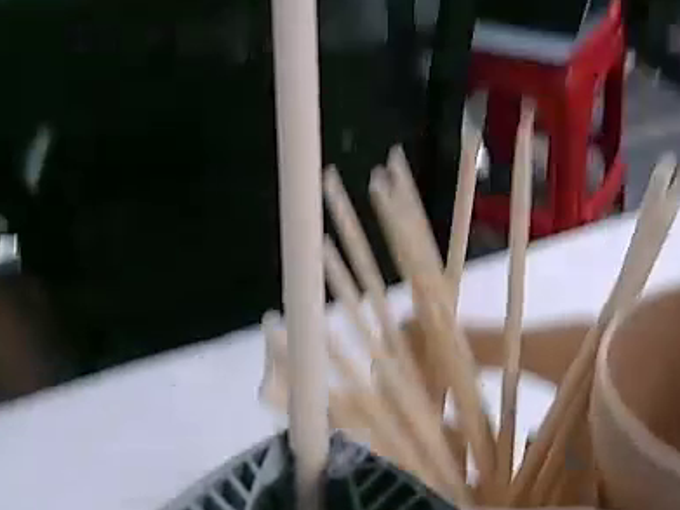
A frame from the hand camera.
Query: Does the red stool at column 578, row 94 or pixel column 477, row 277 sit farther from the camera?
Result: The red stool at column 578, row 94.
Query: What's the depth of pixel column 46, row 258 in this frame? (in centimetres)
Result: 70.8 cm.
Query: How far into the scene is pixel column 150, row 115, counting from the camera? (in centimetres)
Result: 60.7 cm.
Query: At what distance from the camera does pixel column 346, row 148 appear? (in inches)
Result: 27.7 in.
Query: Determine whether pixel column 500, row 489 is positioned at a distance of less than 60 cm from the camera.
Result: Yes.
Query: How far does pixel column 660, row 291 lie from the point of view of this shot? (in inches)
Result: 9.3 in.
